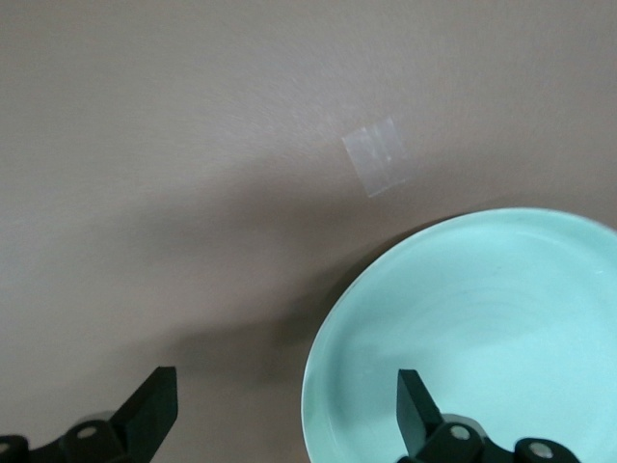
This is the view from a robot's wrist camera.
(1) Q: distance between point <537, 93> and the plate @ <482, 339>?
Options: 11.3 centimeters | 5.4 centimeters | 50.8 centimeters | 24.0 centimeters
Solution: 11.3 centimeters
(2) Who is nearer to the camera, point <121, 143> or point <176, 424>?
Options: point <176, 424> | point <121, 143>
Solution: point <121, 143>
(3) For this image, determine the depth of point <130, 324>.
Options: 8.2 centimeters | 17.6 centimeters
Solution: 17.6 centimeters
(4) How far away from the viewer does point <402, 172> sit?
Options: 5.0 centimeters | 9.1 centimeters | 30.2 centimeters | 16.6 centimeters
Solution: 16.6 centimeters
